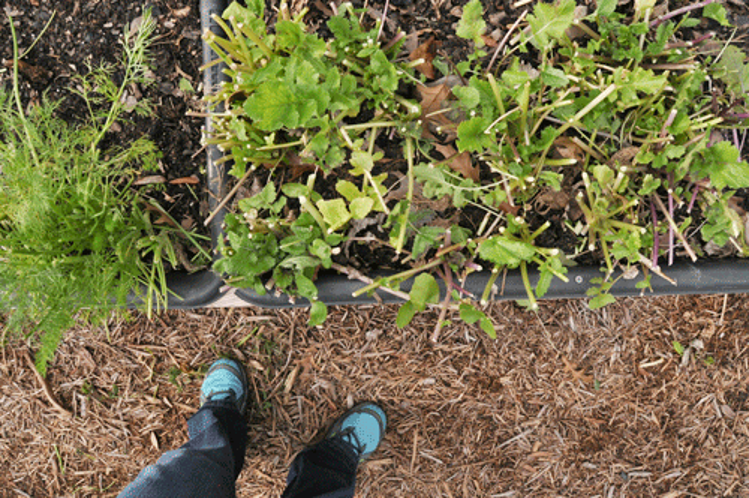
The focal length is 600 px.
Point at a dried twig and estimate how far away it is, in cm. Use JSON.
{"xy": [367, 279], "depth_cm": 90.0}
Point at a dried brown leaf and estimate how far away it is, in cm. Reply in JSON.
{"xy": [436, 110], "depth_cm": 88.5}
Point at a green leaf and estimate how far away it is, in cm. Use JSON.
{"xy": [505, 251], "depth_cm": 80.7}
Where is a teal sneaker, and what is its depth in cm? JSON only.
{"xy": [361, 428], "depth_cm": 118.0}
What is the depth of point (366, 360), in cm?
119.3
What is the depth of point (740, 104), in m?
0.873
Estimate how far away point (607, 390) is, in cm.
120.9
